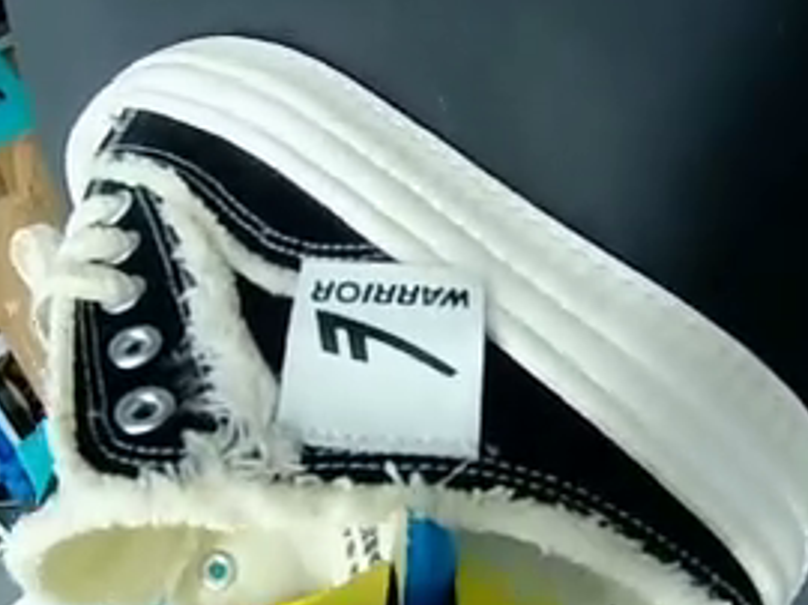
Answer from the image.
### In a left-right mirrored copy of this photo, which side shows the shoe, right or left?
left

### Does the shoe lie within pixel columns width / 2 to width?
yes

